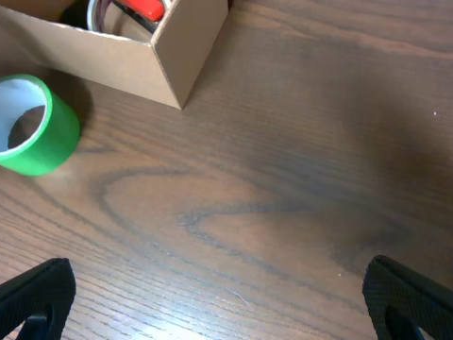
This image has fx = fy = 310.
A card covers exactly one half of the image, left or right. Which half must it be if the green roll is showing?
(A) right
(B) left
(A) right
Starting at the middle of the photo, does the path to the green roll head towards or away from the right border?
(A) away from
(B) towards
(A) away from
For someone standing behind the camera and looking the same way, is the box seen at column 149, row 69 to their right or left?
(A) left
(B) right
(A) left
